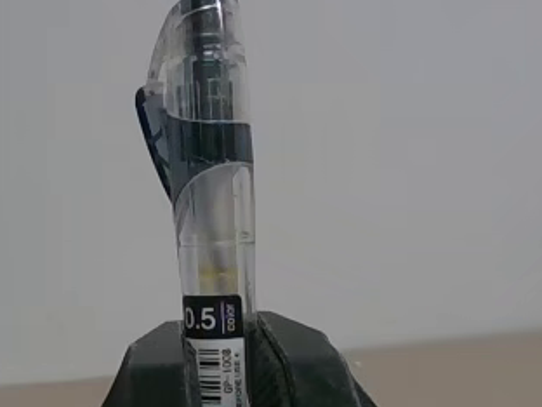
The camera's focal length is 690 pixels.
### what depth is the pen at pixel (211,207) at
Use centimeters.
It's 9.6 centimeters away.

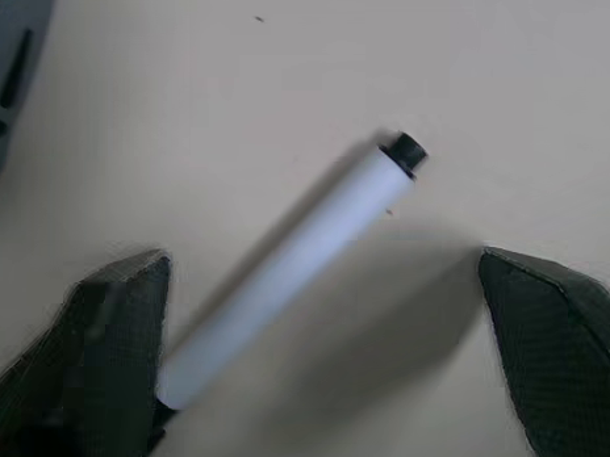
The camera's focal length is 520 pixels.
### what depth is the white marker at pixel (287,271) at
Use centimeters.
It's 9.8 centimeters away.

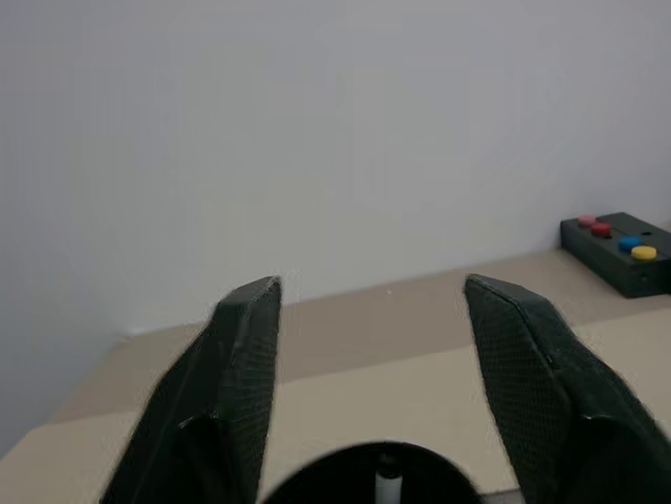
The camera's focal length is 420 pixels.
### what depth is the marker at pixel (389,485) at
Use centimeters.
It's 16.7 centimeters away.

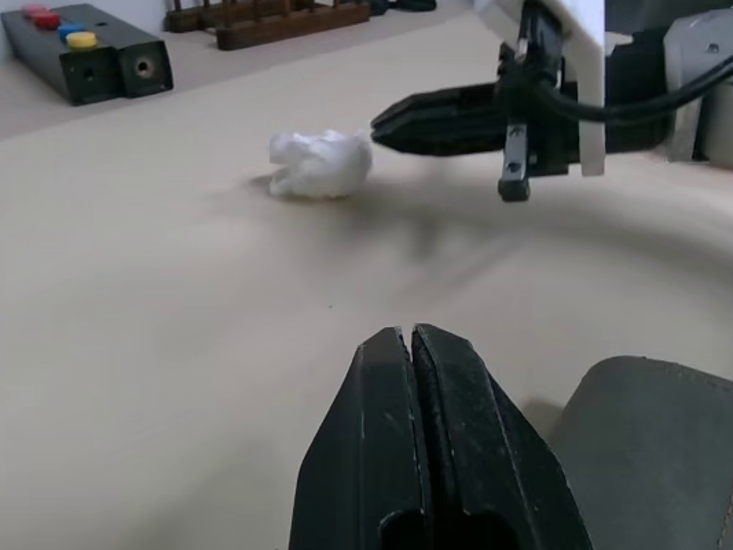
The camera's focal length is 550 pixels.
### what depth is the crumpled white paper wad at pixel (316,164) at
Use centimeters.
It's 29.4 centimeters away.

